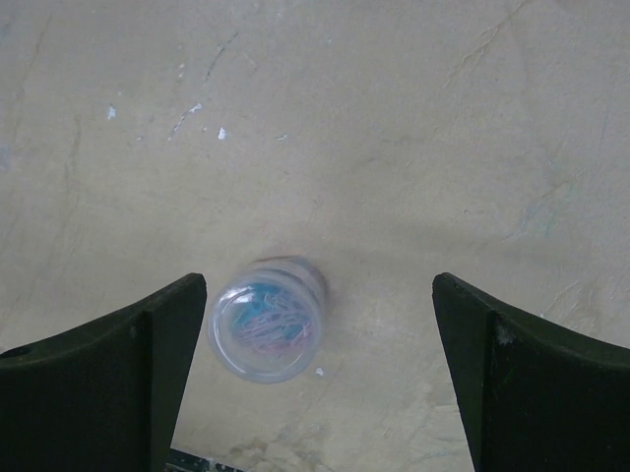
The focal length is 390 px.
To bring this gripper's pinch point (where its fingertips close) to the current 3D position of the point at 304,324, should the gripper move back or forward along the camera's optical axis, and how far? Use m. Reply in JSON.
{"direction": "forward", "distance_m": 0.053}

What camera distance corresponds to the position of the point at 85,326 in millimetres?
93

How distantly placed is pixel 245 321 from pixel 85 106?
0.169 m

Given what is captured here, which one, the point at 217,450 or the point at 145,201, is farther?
the point at 217,450

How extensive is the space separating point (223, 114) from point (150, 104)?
4.7cm

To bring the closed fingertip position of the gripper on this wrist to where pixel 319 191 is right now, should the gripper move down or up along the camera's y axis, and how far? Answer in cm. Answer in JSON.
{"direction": "up", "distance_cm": 4.6}

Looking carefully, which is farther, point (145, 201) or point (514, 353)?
point (145, 201)

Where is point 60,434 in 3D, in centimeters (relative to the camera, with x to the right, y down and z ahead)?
(-4.7, 3.5, 6.9)

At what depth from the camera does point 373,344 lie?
251 millimetres

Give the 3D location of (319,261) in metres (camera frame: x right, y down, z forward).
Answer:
(-0.001, 0.012, 0.243)

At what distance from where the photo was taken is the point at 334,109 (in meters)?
0.223

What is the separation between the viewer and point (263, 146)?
23.2 cm

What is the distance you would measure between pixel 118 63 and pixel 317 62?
12.1cm

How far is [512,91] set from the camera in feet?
0.695

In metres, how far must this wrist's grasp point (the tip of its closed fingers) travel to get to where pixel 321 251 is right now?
0.092

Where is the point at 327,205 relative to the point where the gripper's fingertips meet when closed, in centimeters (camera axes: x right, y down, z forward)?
(0.5, -3.8, 8.5)

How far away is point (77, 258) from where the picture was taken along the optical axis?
260 mm

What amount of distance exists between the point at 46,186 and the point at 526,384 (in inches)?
11.38

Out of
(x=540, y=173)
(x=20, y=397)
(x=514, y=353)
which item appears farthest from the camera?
(x=540, y=173)

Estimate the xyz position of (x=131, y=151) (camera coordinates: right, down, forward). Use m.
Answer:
(-0.119, -0.056, 0.241)

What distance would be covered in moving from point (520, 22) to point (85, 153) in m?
0.267

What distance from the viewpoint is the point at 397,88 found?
0.218 meters

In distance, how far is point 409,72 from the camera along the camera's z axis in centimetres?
21.5

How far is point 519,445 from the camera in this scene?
0.086 m

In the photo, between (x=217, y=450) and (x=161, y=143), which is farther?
(x=217, y=450)

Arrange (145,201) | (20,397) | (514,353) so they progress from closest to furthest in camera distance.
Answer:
(20,397), (514,353), (145,201)

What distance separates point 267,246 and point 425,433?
16.5 centimetres
